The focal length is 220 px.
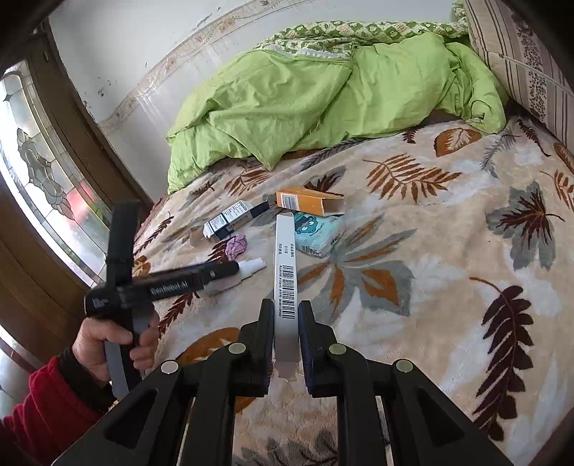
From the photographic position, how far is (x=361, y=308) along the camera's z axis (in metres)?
0.188

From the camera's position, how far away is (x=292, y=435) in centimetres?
12.5

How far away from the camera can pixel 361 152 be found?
1.283ft

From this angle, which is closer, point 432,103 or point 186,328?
point 186,328

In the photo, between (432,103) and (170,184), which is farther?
(170,184)

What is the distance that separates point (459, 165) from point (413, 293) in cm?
24.9

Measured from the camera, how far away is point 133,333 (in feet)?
0.583

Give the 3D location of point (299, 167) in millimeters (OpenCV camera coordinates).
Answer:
(33, -168, 442)

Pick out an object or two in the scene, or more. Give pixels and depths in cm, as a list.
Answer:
- bed (447, 251): 18.0 cm
- white box (286, 272): 13.0 cm

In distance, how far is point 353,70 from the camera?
0.390m

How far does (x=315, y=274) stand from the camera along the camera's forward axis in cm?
24.1

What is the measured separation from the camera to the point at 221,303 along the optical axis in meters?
0.266

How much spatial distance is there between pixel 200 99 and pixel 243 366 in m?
0.652

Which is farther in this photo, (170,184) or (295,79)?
(170,184)

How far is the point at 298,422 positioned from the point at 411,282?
0.159 metres

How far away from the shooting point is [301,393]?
5.99 inches

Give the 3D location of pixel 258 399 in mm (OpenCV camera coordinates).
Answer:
(-22, 133, 159)

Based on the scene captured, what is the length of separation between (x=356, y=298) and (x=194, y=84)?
968mm
